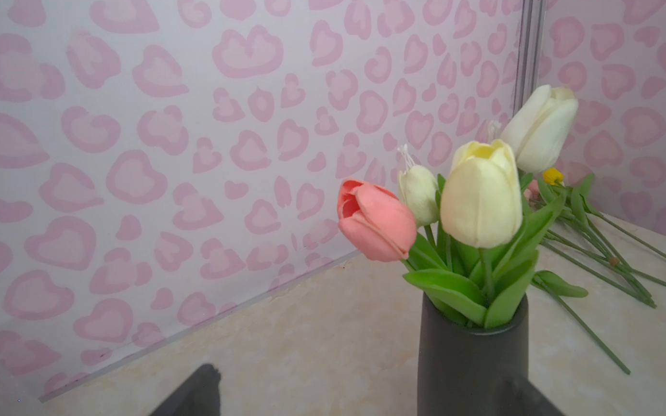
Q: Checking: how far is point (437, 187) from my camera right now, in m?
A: Around 0.217 m
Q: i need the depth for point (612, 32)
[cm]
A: Around 55.7 cm
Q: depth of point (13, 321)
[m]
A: Around 0.466 m
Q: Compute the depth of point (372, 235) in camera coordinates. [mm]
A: Around 147 mm
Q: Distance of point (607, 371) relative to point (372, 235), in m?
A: Around 0.415 m
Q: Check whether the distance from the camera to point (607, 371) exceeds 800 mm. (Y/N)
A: N
